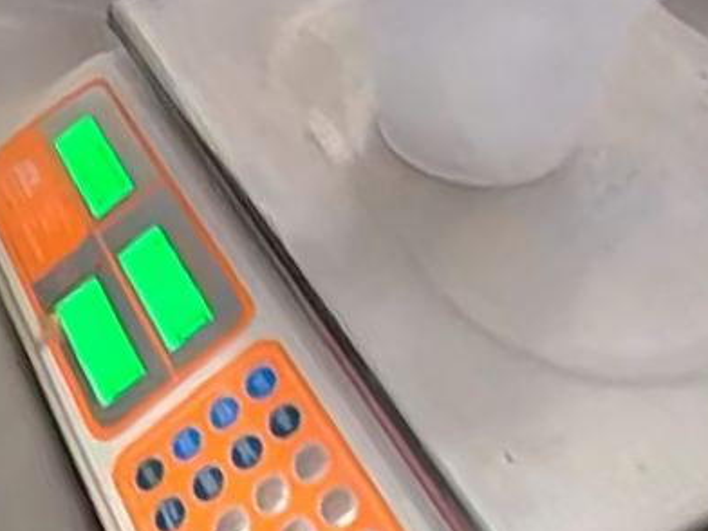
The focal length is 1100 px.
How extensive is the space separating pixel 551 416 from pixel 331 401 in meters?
0.073

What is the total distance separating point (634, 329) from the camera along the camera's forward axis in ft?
1.272

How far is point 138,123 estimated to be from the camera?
0.472 m

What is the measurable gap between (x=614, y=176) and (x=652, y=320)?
66 millimetres

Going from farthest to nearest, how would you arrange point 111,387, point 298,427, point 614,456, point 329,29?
point 329,29, point 111,387, point 298,427, point 614,456

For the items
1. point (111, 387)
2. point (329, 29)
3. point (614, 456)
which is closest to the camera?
point (614, 456)

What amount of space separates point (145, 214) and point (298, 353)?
0.340 ft

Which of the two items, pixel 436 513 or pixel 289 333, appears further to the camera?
pixel 289 333

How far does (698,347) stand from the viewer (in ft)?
1.260

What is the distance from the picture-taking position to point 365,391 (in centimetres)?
36.0

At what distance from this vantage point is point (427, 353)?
0.364 meters

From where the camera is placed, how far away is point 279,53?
47.9cm

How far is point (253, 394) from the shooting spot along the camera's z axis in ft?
1.282

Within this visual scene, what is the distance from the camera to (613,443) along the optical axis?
1.138 ft

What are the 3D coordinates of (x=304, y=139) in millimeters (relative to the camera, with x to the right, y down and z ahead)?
(-20, -51, 442)

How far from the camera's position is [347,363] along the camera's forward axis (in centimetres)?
36.6

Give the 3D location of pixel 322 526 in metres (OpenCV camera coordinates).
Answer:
(-0.011, 0.083, 0.362)

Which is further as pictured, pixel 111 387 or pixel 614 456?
pixel 111 387

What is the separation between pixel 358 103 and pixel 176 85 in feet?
0.251

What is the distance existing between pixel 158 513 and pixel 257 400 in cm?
5.2

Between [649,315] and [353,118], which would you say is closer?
[649,315]

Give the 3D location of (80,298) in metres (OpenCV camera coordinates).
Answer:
(-0.111, 0.013, 0.442)

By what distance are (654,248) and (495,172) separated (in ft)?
0.211
